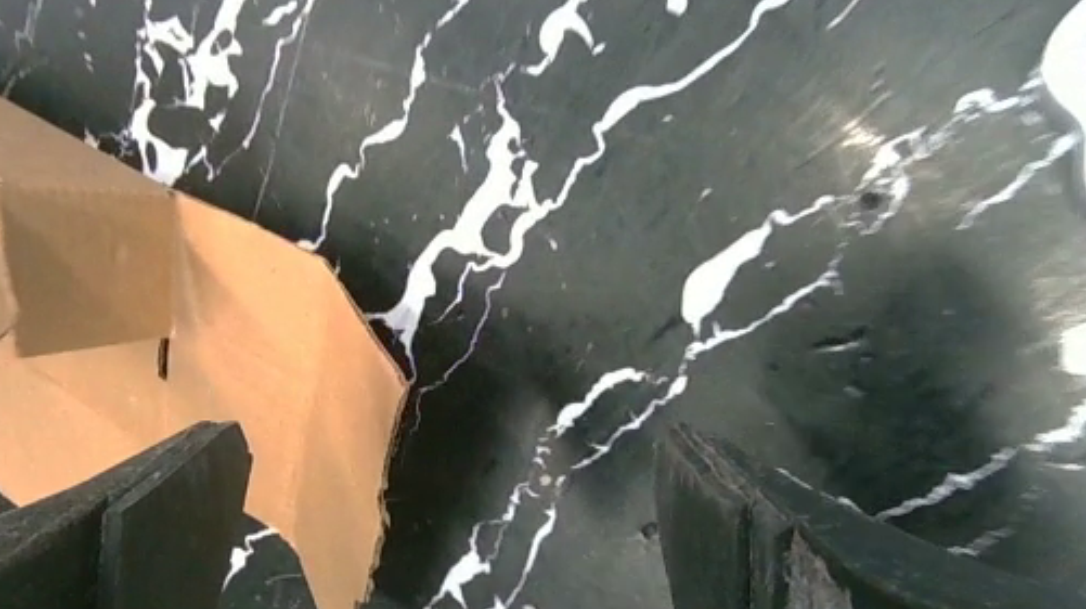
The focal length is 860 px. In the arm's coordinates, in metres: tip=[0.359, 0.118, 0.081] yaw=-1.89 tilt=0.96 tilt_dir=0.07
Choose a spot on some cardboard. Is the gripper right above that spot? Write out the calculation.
Cardboard: pixel (57, 311)
Going straight down, the gripper lands at: (571, 407)
Offset right in the picture ≈ -0.104 m
Offset up in the picture ≈ 0.022 m
Picture right, in the arm's axes = (cos(yaw), sin(yaw)) = (cos(-1.89), sin(-1.89)) = (-0.314, -0.949)
Picture up, in the arm's axes = (-sin(yaw), cos(yaw)) = (0.949, -0.314)
Move = offset right × picture right + offset up × picture up = -0.104 × (-0.314, -0.949) + 0.022 × (0.949, -0.314) = (0.054, 0.092) m
Target = tip + move = (0.359, 0.118) + (0.054, 0.092) = (0.413, 0.210) m
Distance to move = √(0.054² + 0.092²) = 0.107 m
Lined up (within 0.02 m)? 0.107 ≥ 0.02, so no
